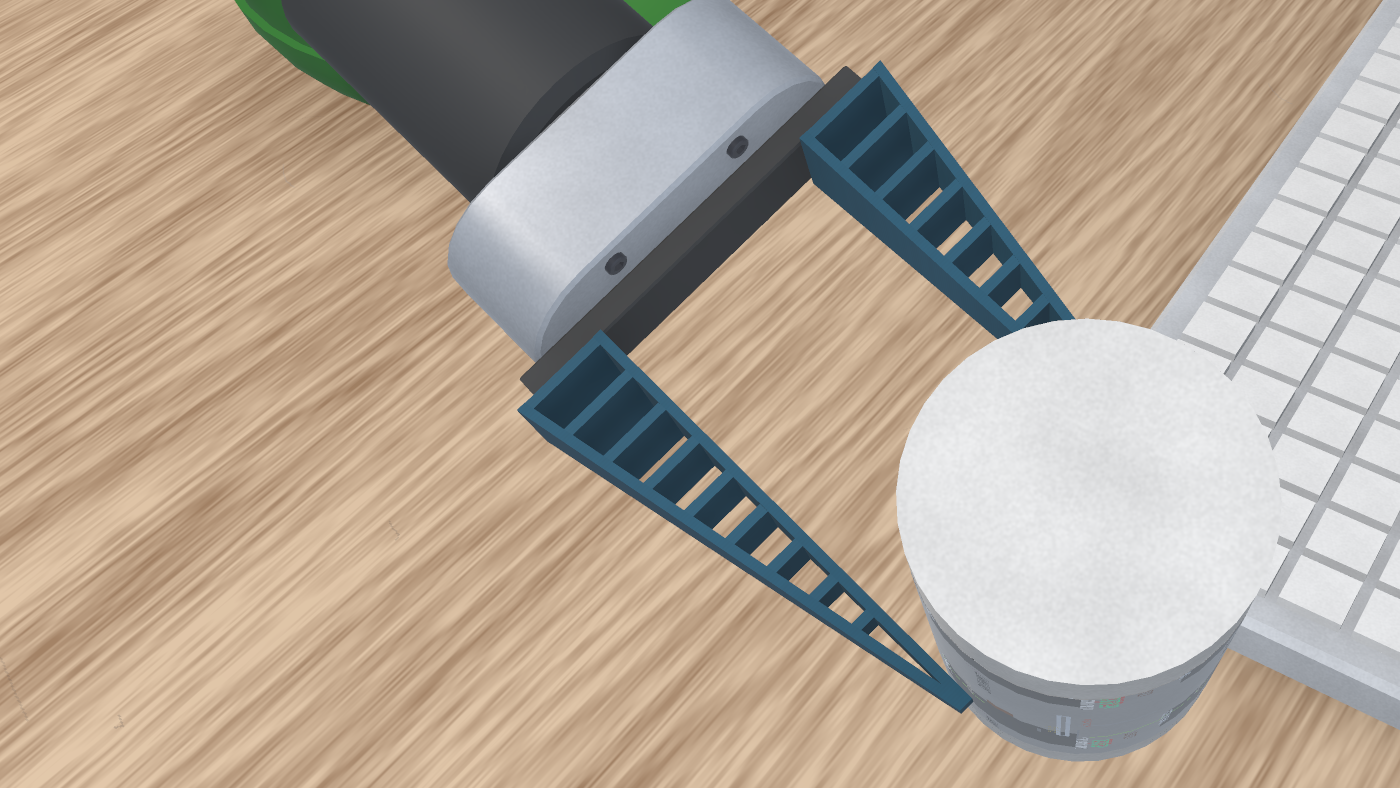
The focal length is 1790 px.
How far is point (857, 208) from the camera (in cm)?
37.1
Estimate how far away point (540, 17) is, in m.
0.367
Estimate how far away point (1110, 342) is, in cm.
27.2
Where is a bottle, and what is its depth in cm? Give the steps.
Pixel: (1086, 531)
Edges: (908, 436), (1239, 624)
Apparent size = √((1239 − 908)² + (624 − 436)²) = 381 px
Physical size ≈ 5.5 cm
Distance = focal length × physical size / apparent size = 1790 × 5.5 / 381 = 25.8 cm
